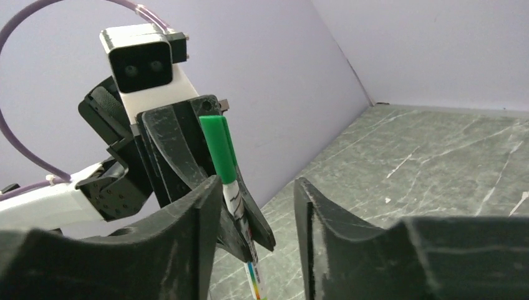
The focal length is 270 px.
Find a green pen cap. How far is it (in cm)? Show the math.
Pixel: (214, 123)
Opposite edges: (211, 115), (232, 182)
Size in the image = √((232 − 211)² + (182 − 115)²) = 70 px
Actual size ≈ 4.1 cm
Distance = focal length × actual size ÷ size in the image = 270 × 4.1 ÷ 70 = 15.8 cm
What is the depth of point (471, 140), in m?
0.53
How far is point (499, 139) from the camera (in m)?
0.49
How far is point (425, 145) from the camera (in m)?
0.60
